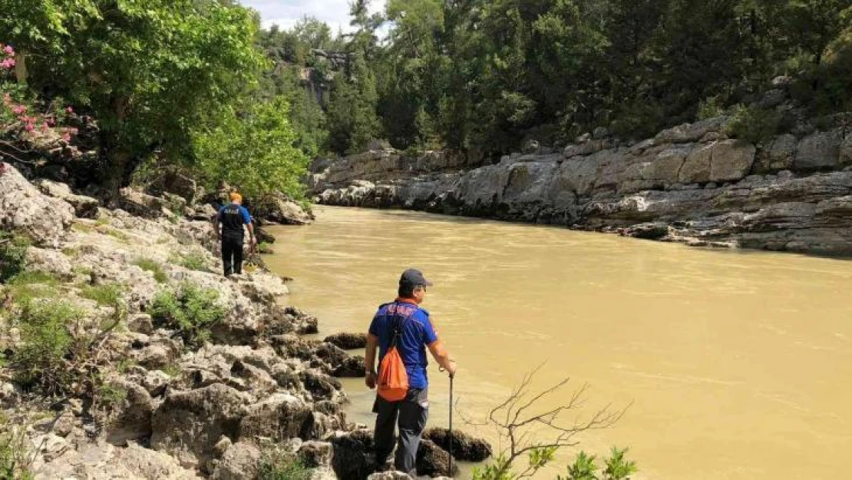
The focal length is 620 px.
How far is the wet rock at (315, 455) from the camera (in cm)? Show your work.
Endpoints: (296, 453), (333, 453)
Real size ~ 30.9 cm
Size in pixels = 333 - 296 = 37 px
Distance = focal length * real size / size in pixels = 620 * 30.9 / 37 = 517.8 cm
